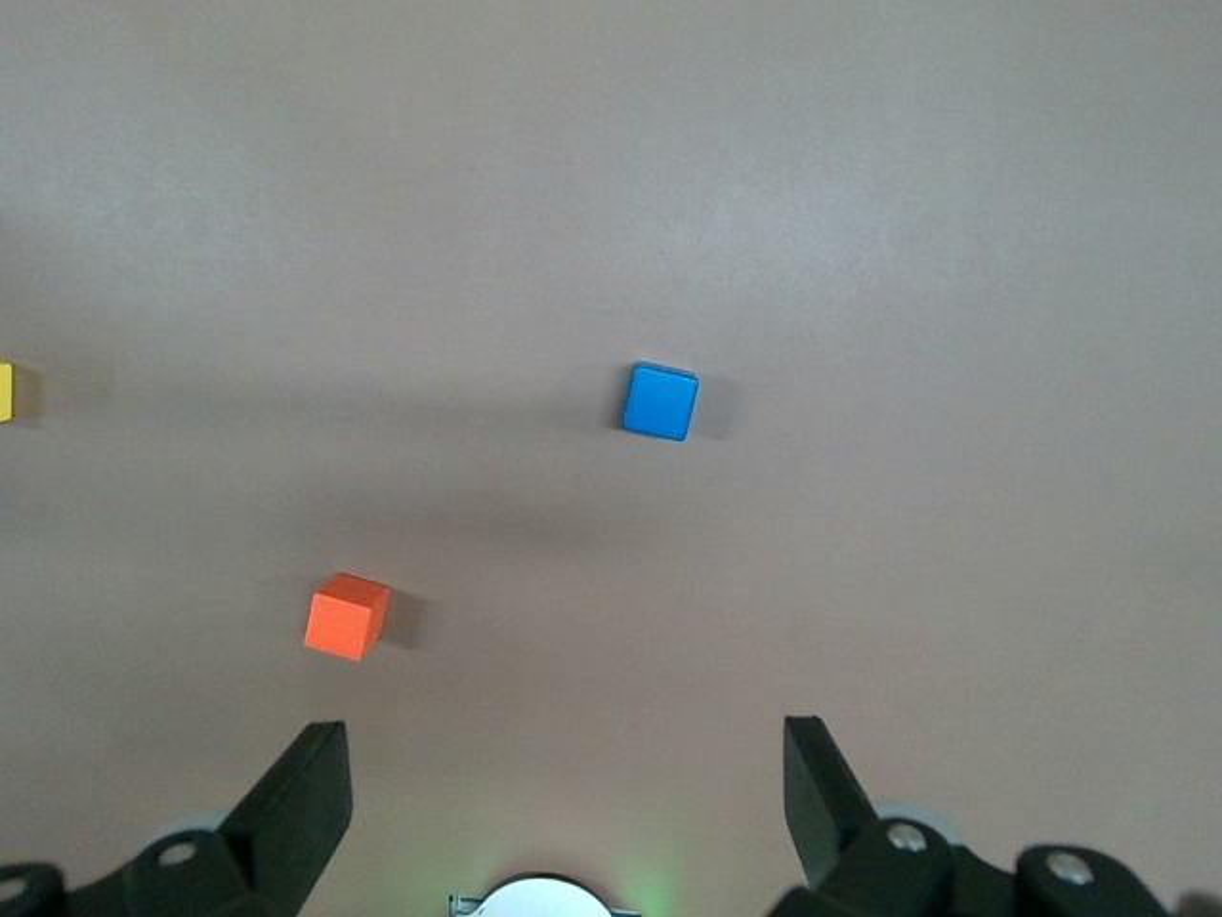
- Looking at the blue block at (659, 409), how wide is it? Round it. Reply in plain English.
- Close to 5 cm.
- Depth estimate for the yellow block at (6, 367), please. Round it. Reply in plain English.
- The depth is 62 cm.
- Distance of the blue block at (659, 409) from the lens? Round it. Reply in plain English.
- It's 56 cm away.
